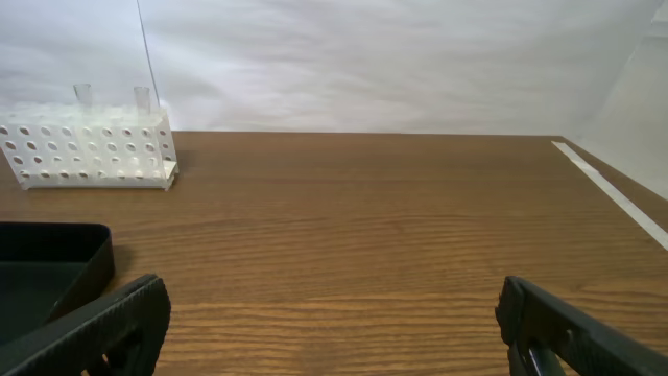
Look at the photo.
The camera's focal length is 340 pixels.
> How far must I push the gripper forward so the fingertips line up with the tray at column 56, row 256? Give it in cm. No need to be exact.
The tray at column 56, row 256 is 18 centimetres ahead.
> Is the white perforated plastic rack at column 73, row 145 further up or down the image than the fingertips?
The white perforated plastic rack at column 73, row 145 is further up in the image.
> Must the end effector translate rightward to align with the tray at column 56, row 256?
no
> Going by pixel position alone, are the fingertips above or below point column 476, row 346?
In the frame, the fingertips are above point column 476, row 346.
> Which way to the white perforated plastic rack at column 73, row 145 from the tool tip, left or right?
Looks like left.
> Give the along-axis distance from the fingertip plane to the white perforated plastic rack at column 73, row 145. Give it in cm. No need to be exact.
Approximately 31 centimetres.
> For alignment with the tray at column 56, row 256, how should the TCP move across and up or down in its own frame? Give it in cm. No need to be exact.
The sideways and vertical offset from the gripper's axis to the tray at column 56, row 256 is 27 centimetres to the left and 13 centimetres down.
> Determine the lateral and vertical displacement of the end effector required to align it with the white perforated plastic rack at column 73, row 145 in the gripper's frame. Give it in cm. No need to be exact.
Move 32 centimetres to the left and 7 centimetres down.
